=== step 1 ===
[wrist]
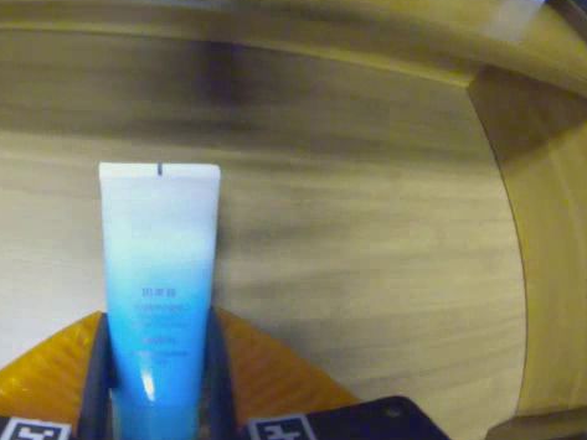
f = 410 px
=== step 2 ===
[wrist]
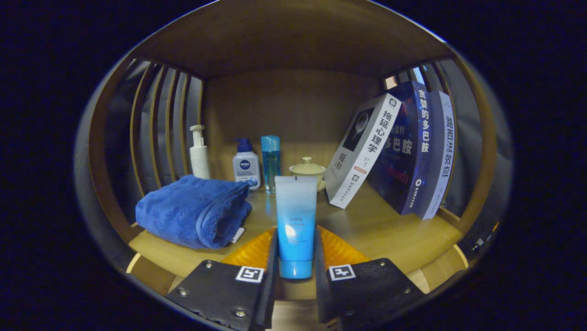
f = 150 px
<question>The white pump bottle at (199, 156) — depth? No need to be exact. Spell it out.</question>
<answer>Two hundred eighty-four millimetres</answer>
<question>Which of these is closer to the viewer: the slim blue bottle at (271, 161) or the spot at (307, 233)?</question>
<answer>The spot at (307, 233)</answer>
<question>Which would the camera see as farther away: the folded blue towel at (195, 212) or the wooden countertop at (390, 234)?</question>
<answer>The wooden countertop</answer>
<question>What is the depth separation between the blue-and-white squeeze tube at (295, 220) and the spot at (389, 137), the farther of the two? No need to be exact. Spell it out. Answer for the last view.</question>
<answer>One hundred thirty-one millimetres</answer>
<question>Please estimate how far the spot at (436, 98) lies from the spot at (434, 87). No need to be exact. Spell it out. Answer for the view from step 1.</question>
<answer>Fourteen millimetres</answer>
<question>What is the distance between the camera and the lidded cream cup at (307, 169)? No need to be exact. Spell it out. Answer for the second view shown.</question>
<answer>Two hundred ninety-eight millimetres</answer>
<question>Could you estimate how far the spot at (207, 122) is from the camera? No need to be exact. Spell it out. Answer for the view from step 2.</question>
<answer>Three hundred fifty-eight millimetres</answer>
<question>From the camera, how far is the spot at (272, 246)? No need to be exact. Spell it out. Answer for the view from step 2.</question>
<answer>One hundred four millimetres</answer>
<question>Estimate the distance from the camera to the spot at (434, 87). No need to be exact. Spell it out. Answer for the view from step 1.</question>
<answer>Two hundred ninety-one millimetres</answer>
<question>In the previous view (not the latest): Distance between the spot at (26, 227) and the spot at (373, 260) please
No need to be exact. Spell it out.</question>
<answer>One hundred seventy-two millimetres</answer>
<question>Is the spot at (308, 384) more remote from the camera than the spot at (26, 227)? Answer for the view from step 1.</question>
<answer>No</answer>
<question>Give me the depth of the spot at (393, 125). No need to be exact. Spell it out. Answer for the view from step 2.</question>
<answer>Two hundred thirty millimetres</answer>
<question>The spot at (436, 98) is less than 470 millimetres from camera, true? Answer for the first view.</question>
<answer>Yes</answer>
